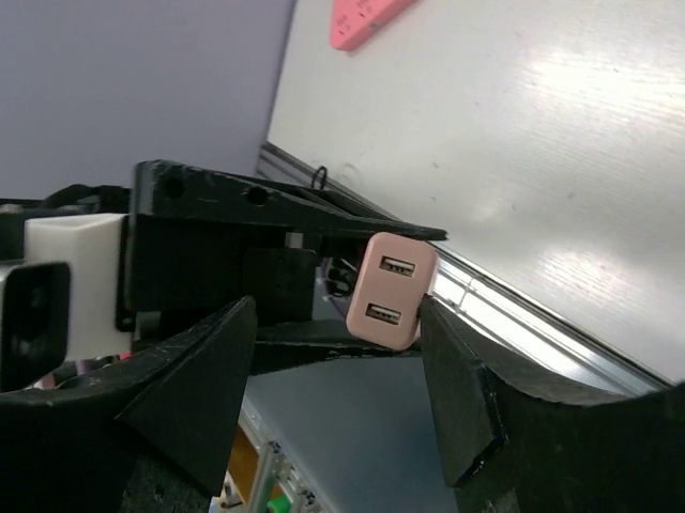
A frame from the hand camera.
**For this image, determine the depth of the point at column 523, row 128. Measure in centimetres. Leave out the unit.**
43.2

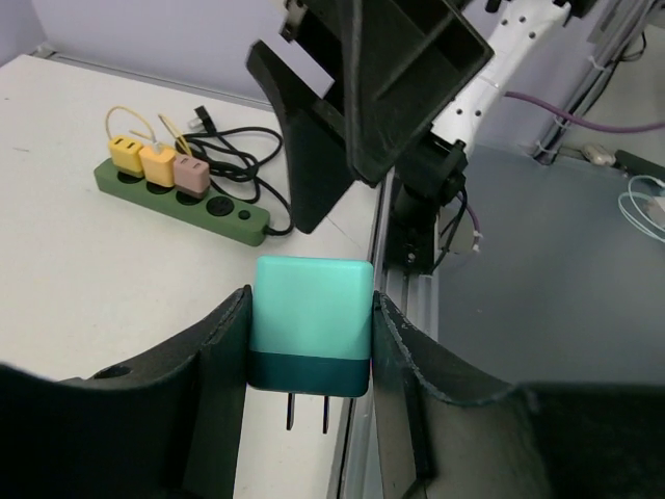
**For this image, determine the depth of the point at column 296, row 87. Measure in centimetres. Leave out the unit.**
25.0

